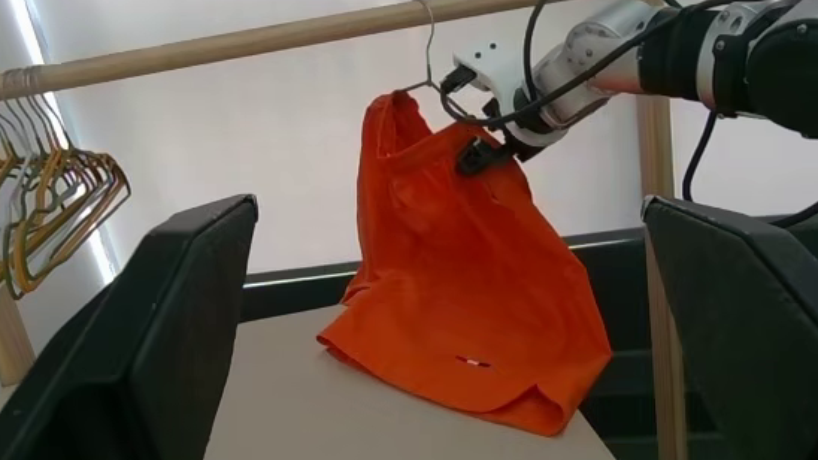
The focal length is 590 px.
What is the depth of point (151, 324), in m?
0.066
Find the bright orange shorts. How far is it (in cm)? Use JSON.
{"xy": [456, 275], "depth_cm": 62.2}
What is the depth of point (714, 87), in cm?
35.0
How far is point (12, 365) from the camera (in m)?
0.638
